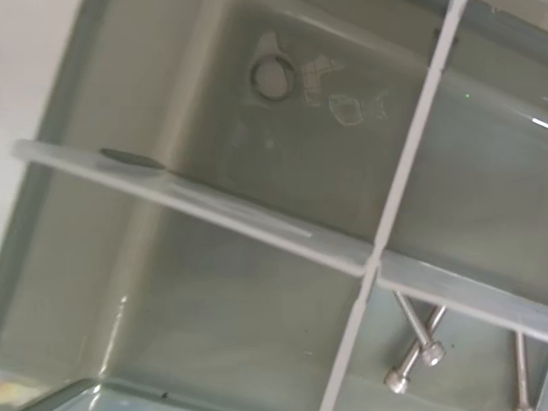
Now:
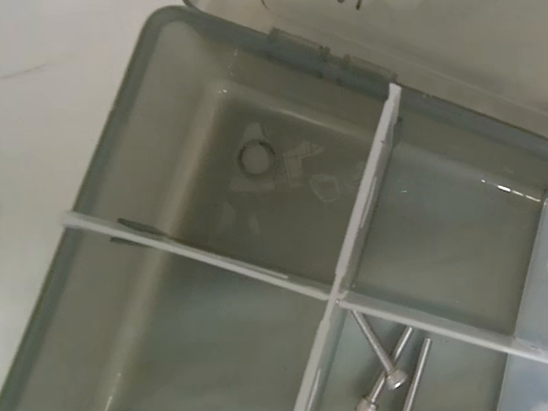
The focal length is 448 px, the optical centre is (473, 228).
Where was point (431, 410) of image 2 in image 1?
[467, 385]
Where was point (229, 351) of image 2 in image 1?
[241, 309]
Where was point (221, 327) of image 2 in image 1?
[232, 281]
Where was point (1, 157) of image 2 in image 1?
out of view
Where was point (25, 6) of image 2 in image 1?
out of view
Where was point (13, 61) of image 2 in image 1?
out of view
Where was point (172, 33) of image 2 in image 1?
out of view
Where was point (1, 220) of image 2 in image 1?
out of view
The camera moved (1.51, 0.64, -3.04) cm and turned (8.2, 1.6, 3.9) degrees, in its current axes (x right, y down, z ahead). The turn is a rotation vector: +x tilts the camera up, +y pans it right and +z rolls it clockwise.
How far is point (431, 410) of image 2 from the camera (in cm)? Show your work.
In image 1: (467, 385)
Lens distortion: small, but non-square pixels can throw off triangulation
Depth ≈ 17.9 cm
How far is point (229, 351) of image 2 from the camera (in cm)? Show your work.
In image 1: (241, 309)
Lens distortion: small, but non-square pixels can throw off triangulation
Depth ≈ 16.5 cm
